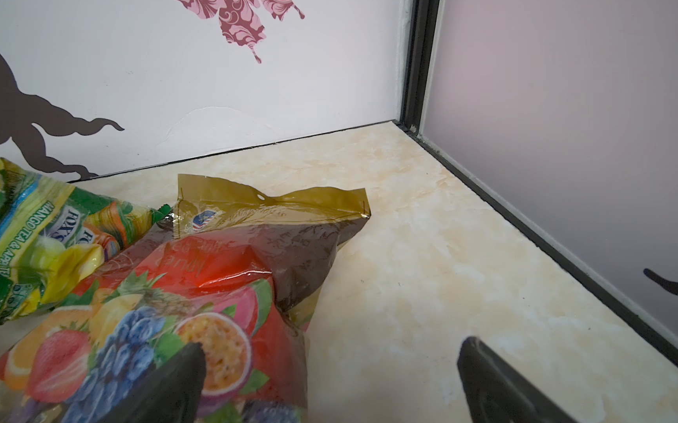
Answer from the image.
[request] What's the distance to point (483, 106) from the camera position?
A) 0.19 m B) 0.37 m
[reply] B
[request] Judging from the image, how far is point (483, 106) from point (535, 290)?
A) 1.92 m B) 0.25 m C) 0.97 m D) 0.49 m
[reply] B
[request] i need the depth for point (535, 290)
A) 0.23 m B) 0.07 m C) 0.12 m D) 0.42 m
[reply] A
